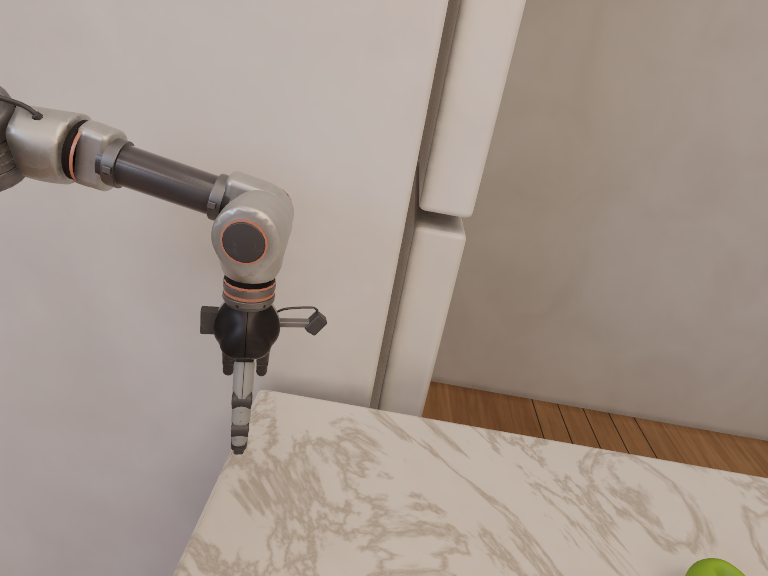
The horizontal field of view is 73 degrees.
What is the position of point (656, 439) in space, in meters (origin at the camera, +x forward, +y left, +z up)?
(2.678, -1.395, -0.776)

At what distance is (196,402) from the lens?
1093 mm

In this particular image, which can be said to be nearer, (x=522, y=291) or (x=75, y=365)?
(x=75, y=365)

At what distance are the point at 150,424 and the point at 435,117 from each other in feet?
2.84

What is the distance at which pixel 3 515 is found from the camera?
1.28m

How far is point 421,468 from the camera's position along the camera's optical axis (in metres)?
0.89

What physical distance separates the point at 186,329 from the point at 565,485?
75.6cm

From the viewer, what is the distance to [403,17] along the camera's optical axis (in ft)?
2.52

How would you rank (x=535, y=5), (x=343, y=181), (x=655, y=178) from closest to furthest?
(x=343, y=181), (x=535, y=5), (x=655, y=178)

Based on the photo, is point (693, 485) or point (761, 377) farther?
point (761, 377)

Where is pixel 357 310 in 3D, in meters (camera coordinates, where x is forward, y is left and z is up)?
(0.977, 0.050, -0.042)

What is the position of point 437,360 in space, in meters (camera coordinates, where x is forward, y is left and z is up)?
(2.749, -0.281, -0.381)

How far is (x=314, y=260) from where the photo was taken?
93.9cm

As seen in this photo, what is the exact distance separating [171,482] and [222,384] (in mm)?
318

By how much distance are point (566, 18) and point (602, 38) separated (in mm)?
166

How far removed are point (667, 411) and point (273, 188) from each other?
283.6cm

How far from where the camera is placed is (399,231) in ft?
2.98

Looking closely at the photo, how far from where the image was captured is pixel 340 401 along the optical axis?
3.505 ft

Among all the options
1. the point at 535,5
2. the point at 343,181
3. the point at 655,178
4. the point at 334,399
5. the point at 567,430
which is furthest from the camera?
the point at 567,430

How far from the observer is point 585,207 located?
235.8cm

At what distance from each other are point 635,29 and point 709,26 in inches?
10.95

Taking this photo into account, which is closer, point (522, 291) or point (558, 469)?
point (558, 469)

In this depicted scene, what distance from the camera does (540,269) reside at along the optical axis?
2.50 m
